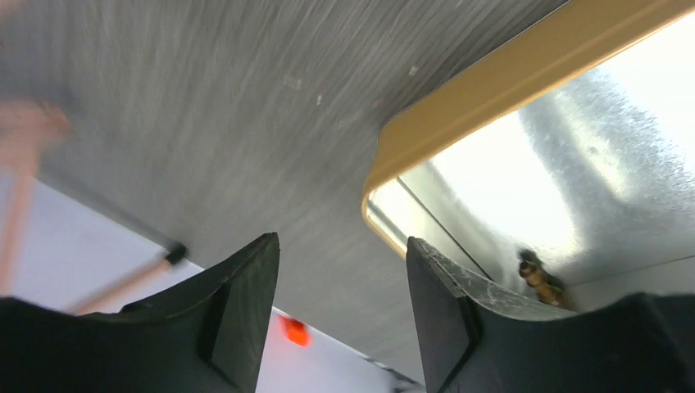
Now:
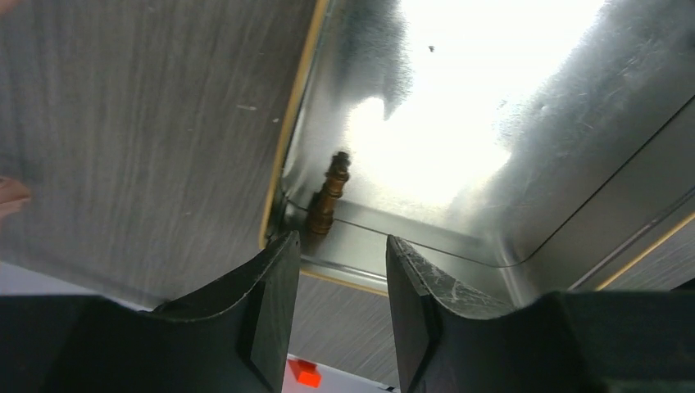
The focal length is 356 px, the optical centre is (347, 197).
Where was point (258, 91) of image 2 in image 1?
[308, 69]
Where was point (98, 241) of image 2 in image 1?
[125, 178]
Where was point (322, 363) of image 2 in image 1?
[313, 327]
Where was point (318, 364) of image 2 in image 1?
[309, 326]
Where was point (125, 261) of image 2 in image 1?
[148, 201]
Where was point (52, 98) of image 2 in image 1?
[104, 37]
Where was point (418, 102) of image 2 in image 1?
hidden
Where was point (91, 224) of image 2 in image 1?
[121, 162]
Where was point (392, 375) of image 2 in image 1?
[377, 350]
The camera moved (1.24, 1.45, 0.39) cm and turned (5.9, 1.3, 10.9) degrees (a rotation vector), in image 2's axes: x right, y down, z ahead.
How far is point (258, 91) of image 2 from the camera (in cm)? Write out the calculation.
Match in image 1: (308, 69)
Lens distortion: small
Without the rotation = (308, 69) rotated by (-5.9, -1.3, -10.9) degrees = (282, 119)
Disparity in y = 119 − 91 = 28 px
Pixels from centre = 119 − 197 = -78 px
Depth = (focal length × move down − pixels from centre × move ahead) ÷ disparity = (356 × 1.45 − (-78) × 0.39) ÷ 28 = (516.2 − (-30.42)) ÷ 28 = 546.62 ÷ 28 = 19.5 cm
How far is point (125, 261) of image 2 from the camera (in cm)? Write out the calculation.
Match in image 1: (148, 201)
Lens distortion: small
Without the rotation = (148, 201) rotated by (-5.9, -1.3, -10.9) degrees = (143, 277)
Disparity in x = 143 − 125 = 18 px
Pixels from centre = 143 − 347 = -204 px
Depth = (focal length × move right − pixels from centre × move ahead) ÷ disparity = (356 × 1.24 − (-204) × 0.39) ÷ 18 = (441.44 − (-79.56)) ÷ 18 = 521 ÷ 18 = 28.9 cm
